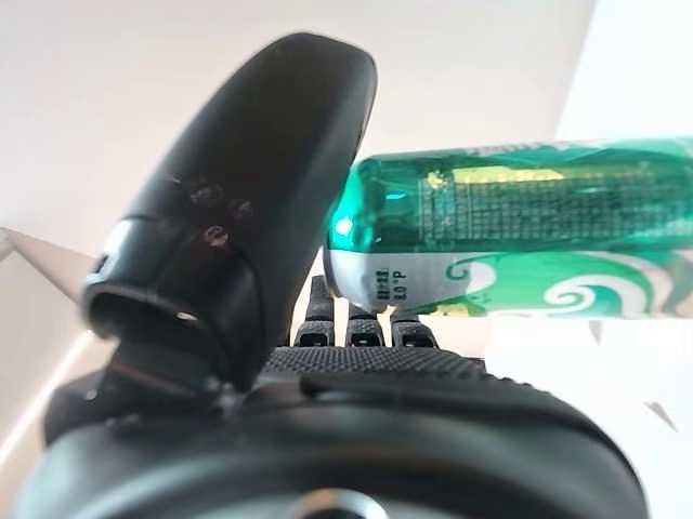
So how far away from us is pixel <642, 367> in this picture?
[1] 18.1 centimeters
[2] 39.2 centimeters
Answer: [1] 18.1 centimeters
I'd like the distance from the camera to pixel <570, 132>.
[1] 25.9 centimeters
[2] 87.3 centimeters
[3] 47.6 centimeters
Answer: [1] 25.9 centimeters
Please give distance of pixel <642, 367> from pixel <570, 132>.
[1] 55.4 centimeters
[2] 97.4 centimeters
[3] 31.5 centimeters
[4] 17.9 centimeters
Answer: [4] 17.9 centimeters
